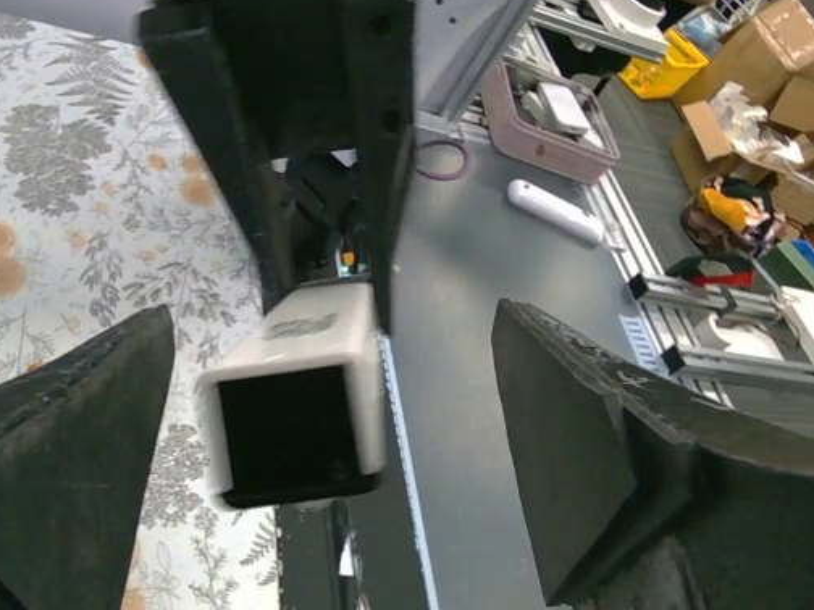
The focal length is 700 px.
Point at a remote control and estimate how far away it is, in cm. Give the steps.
Position in the image: (554, 210)
Opposite edges: (508, 186), (604, 236)
Apparent size = sqrt((604 - 508)^2 + (236 - 186)^2) = 108 px
Actual size ≈ 15.0 cm
Distance = focal length * actual size / apparent size = 700 * 15.0 / 108 = 97.2 cm
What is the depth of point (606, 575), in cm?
8.7
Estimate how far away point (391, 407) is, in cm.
64.7
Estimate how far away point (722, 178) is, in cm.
288.4
